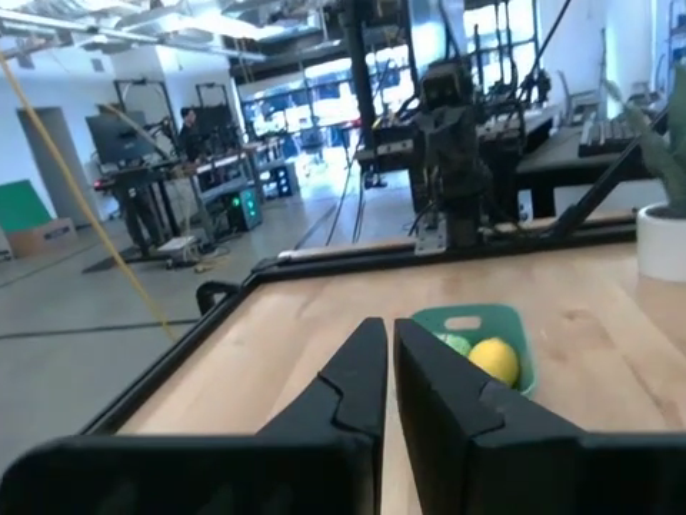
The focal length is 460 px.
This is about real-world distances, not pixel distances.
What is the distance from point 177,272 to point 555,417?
4663mm

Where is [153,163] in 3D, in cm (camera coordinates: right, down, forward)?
(-190.0, -94.0, 466.3)

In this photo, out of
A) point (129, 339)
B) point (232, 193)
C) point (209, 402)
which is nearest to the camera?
point (209, 402)

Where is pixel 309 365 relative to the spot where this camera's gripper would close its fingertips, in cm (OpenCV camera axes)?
(-5.0, 10.3, 41.7)

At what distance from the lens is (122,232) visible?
5552 mm

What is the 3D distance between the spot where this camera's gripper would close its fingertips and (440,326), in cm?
36.6

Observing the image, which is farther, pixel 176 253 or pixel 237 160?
pixel 237 160

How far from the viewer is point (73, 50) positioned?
541.0 centimetres

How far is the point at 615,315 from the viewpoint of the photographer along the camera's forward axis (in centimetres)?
49.4

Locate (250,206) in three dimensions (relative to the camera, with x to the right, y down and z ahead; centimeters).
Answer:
(-101.9, -56.1, 514.4)

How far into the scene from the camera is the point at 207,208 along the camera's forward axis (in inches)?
196.40

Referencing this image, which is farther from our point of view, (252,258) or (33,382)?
(252,258)

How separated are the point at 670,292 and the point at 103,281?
5052 mm

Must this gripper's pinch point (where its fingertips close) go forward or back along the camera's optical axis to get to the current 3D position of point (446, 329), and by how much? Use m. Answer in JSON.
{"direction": "forward", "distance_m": 0.354}

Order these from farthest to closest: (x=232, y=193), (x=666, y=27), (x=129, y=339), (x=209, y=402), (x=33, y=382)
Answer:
(x=232, y=193), (x=666, y=27), (x=129, y=339), (x=33, y=382), (x=209, y=402)

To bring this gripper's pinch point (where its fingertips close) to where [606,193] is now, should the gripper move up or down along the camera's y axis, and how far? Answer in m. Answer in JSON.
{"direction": "up", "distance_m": 0.115}

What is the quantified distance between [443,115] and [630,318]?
30.8 centimetres

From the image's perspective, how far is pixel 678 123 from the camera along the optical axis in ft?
1.623

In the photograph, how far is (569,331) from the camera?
0.482 metres

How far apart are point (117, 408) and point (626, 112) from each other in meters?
0.664

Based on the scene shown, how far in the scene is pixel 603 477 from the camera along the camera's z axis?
1.39 inches

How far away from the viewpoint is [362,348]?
86mm

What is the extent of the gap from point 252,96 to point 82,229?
3.145 metres

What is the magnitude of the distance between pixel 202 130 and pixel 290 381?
4929 mm

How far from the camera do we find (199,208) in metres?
4.808

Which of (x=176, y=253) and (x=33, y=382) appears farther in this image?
(x=176, y=253)

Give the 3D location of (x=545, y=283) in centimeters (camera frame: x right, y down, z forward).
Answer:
(26.7, 3.5, 60.4)
